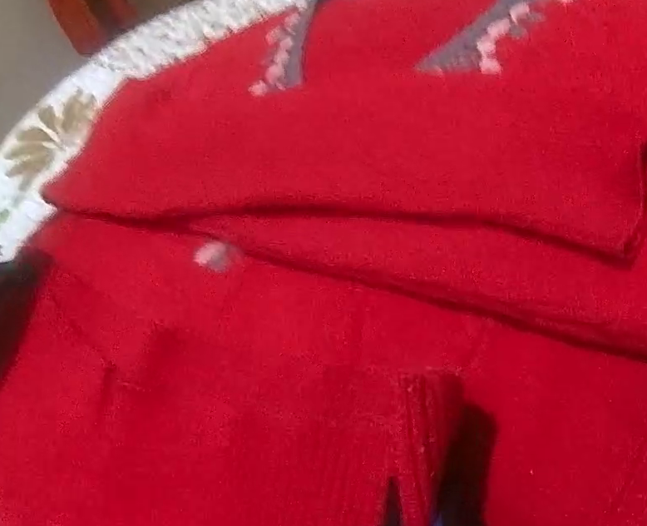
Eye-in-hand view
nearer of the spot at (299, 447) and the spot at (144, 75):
The spot at (299, 447)
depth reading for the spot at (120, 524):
0.18 m
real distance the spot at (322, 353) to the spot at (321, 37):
0.24 m
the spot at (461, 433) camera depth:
0.13 m
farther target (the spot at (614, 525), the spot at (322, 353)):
The spot at (322, 353)
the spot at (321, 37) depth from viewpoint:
0.33 m
